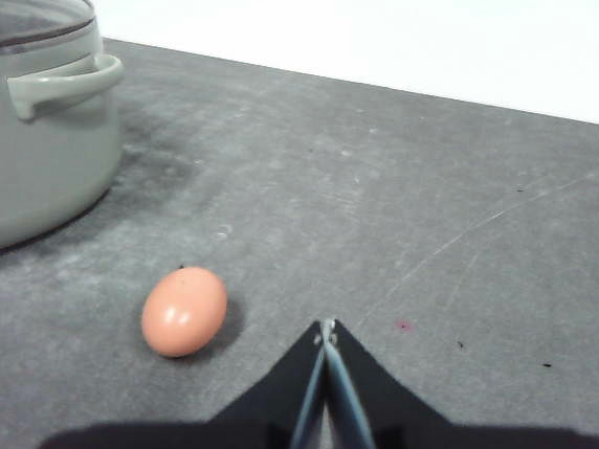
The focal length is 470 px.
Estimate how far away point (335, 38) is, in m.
0.724
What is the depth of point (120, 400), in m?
0.242
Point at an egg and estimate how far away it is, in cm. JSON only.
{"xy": [185, 310], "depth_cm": 25.1}
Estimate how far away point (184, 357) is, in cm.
26.9
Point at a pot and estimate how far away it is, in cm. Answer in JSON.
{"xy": [41, 128], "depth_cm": 28.6}
